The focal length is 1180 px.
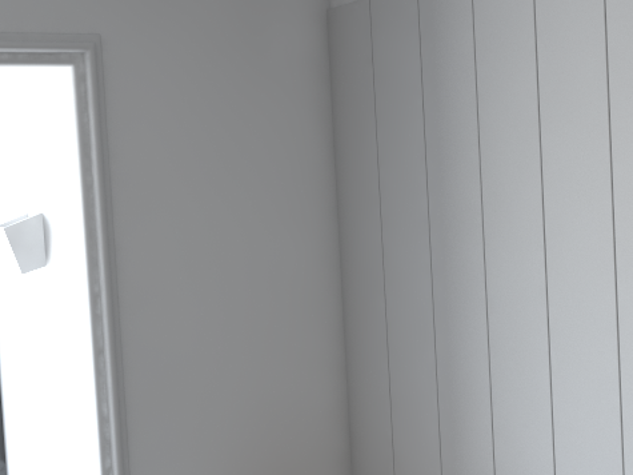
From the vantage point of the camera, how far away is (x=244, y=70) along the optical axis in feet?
7.71

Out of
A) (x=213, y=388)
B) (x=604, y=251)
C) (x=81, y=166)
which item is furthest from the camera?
(x=213, y=388)

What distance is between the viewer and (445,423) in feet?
7.27

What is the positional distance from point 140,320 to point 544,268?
2.52ft

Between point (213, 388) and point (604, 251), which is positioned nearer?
point (604, 251)

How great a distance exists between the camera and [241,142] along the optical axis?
2.35m

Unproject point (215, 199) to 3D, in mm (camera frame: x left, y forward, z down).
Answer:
(201, 2316, -75)

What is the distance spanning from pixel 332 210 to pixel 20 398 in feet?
2.62

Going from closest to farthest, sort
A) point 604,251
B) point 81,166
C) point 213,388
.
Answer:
point 604,251 < point 81,166 < point 213,388

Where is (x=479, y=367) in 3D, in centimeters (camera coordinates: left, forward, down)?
(-29, 212, 23)

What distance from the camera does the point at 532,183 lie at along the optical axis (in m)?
1.98

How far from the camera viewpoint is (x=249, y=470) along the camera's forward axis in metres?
2.36

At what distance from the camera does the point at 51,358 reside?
2.38m

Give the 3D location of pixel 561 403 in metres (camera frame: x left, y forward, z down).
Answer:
(-0.41, 1.95, 0.27)

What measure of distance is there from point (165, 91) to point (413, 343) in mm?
682

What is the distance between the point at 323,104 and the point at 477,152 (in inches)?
18.6

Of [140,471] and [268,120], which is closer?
[140,471]

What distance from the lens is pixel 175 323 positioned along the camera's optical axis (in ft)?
7.45

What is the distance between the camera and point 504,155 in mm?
2027

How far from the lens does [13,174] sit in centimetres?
249

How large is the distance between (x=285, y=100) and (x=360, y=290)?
1.37 ft

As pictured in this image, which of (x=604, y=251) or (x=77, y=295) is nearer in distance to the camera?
(x=604, y=251)

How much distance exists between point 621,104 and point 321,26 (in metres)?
0.82
